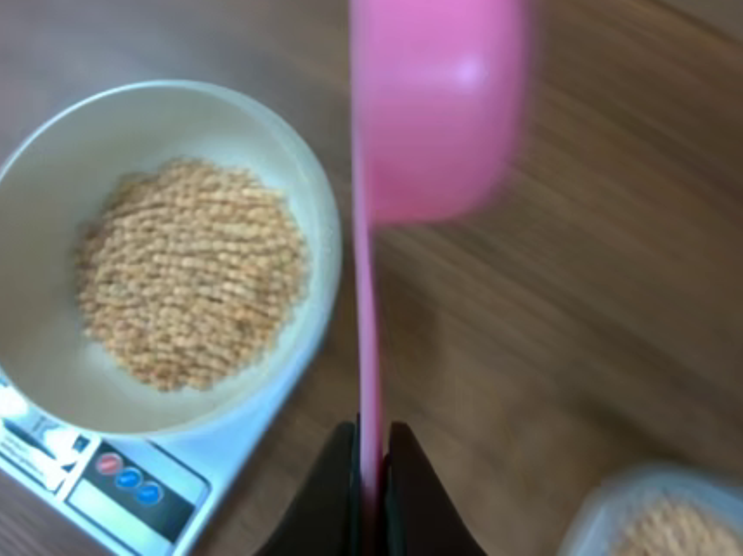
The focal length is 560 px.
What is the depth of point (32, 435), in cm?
31.8
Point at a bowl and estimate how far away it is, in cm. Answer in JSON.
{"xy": [146, 123], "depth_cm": 29.3}
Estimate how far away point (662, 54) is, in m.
0.391
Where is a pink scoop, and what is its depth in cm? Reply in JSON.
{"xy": [439, 9], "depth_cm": 10.4}
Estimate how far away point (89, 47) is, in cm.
39.9
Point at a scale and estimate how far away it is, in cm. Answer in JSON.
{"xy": [139, 489], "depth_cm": 30.8}
